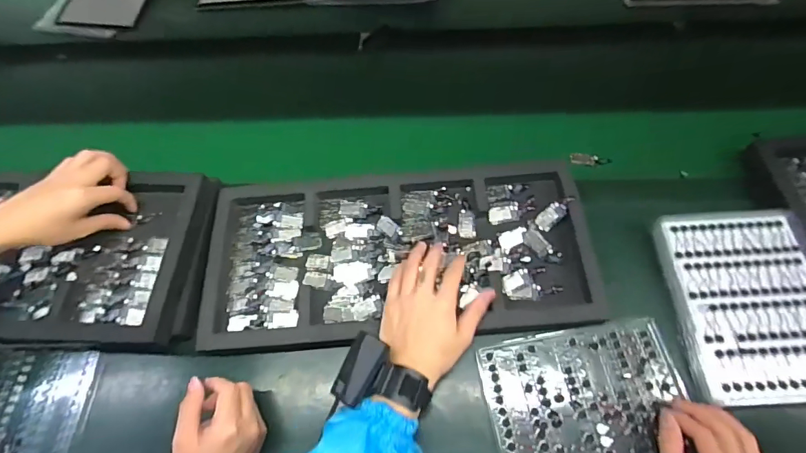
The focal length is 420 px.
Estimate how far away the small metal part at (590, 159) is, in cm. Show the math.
Endpoints: (568, 157), (610, 162)
Real size ~ 6.4 cm
Size in the image = sqrt((610 - 568)**2 + (162 - 157)**2) = 42 px
Distance from the camera = focal length * real size / size in the image = 420 * 6.4 / 42 = 64.0 cm
